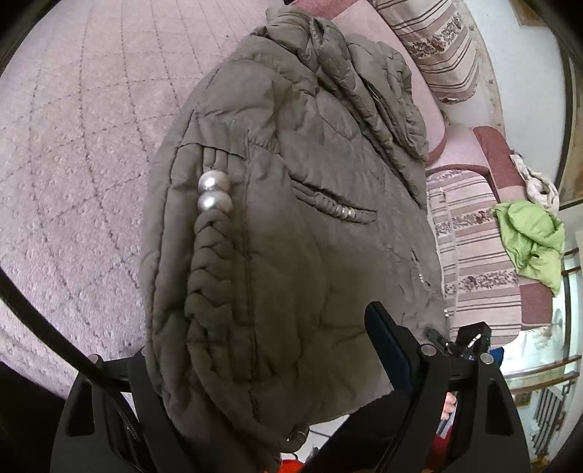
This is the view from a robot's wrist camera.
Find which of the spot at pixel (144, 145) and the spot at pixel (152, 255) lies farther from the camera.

spot at pixel (144, 145)

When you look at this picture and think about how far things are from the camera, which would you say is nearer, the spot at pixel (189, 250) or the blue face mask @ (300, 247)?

Not found

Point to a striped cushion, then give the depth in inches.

(474, 255), 24.7 inches

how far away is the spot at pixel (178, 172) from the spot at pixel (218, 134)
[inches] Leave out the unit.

1.3

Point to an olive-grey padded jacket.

(292, 218)

